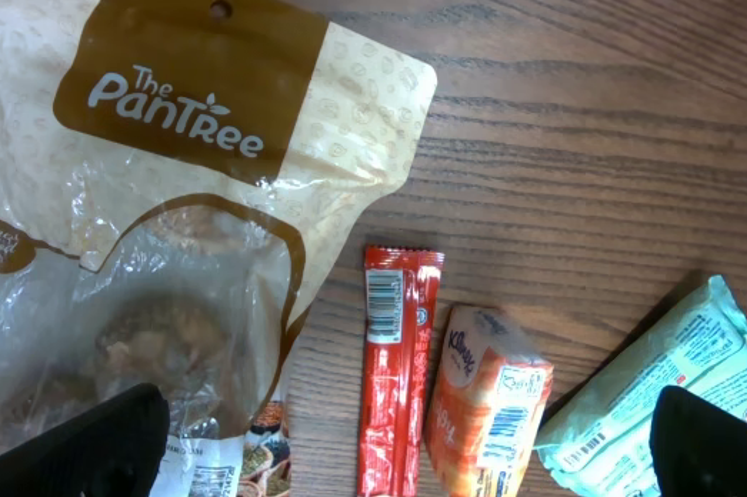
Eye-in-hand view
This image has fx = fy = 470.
Would it be wrong to say the gripper is to the left of the teal packet located at (699, 353) in the wrist camera image? no
Gripper yanks the teal packet located at (699, 353) sideways, camera view: which way does it go, right or left? left
